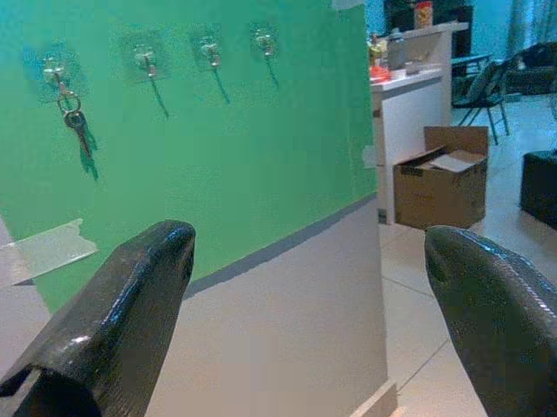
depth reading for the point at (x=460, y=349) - 3.3 inches
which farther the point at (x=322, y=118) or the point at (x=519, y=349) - the point at (x=322, y=118)
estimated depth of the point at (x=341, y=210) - 25.5 inches
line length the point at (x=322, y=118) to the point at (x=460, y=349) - 20.7 inches
